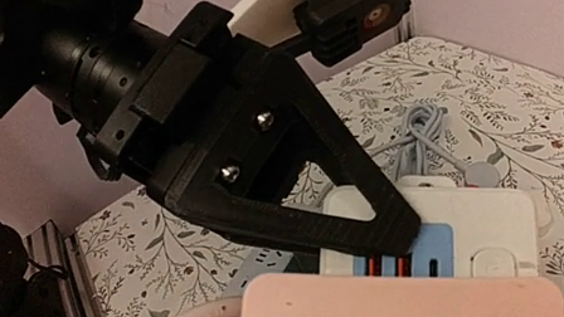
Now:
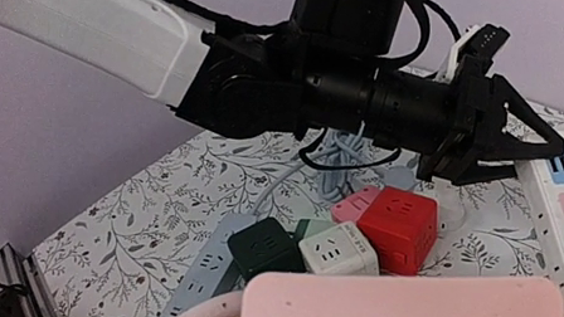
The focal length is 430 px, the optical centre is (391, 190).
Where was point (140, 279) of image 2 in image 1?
[188, 270]
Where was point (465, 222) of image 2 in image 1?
[550, 228]
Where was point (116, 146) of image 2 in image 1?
hidden
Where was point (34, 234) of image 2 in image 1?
[79, 211]
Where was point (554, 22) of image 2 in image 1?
out of view
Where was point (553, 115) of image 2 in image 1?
out of view
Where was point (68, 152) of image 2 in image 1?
hidden
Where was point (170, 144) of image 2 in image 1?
hidden
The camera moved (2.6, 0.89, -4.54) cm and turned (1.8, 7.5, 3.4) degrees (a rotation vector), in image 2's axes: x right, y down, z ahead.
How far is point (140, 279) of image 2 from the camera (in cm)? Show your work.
In image 1: (188, 270)
Lens distortion: too large to triangulate
Estimated depth ≈ 42.7 cm
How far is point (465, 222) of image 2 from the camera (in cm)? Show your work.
In image 1: (550, 228)
Lens distortion: too large to triangulate
Estimated depth ≈ 47.7 cm
